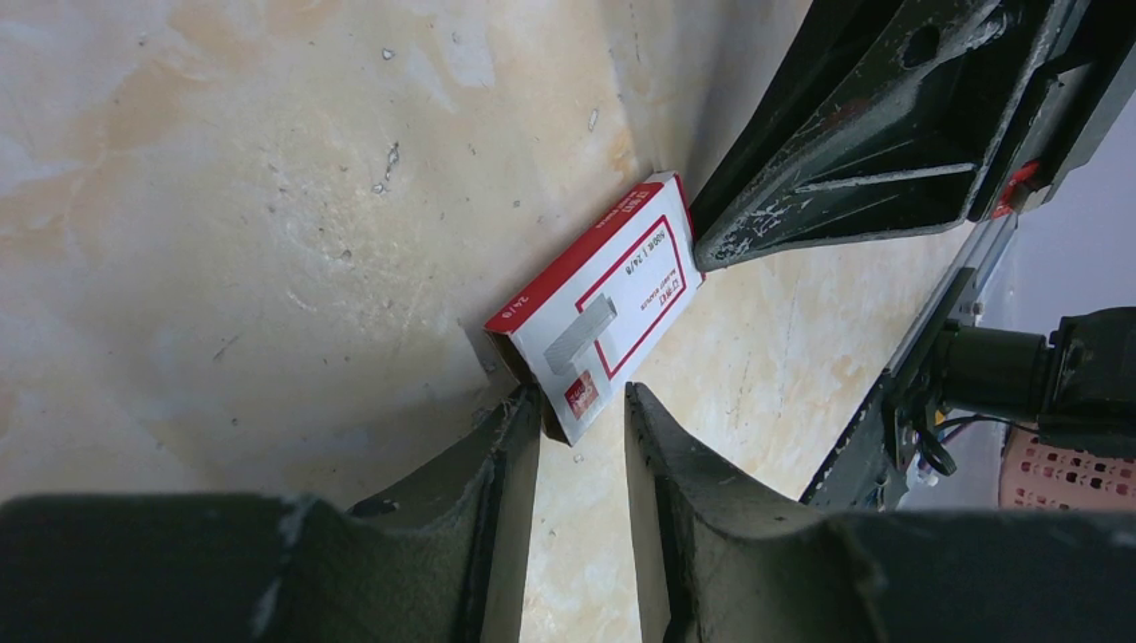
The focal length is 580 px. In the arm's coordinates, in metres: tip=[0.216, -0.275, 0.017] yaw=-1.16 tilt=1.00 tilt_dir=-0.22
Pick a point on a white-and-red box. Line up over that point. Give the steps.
White-and-red box: at (578, 328)
Going straight down, the gripper lands at: (577, 396)
Offset right in the image ≈ 0.000 m
Offset up in the image ≈ 0.017 m
Image right, in the arm's axes = (cos(yaw), sin(yaw)) = (cos(-1.16), sin(-1.16)) = (0.399, -0.917)
Image up, in the arm's axes = (-sin(yaw), cos(yaw)) = (0.917, 0.399)
Move = offset right × image right + offset up × image up = 0.000 × (0.399, -0.917) + 0.017 × (0.917, 0.399) = (0.016, 0.007) m
Goal = tip + move = (0.216, -0.275) + (0.016, 0.007) = (0.232, -0.268) m
Distance to move = √(0.016² + 0.007²) = 0.017 m
Already lined up (within 0.02 m)? 0.017 < 0.02, so yes
